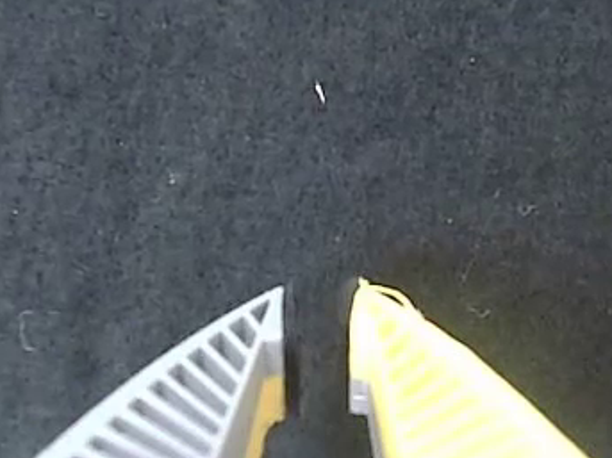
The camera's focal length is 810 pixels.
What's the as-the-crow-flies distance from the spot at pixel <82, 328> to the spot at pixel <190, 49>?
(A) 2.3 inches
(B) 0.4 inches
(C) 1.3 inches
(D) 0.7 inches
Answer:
(A)
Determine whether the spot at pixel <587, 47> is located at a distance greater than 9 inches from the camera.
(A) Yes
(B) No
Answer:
(B)
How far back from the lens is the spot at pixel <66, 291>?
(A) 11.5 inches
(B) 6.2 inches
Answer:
(B)
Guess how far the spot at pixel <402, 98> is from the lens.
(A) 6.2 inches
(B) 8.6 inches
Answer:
(A)
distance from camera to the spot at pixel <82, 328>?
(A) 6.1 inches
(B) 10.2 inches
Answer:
(A)
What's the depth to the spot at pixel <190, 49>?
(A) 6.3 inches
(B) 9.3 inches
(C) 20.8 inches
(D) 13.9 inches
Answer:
(A)
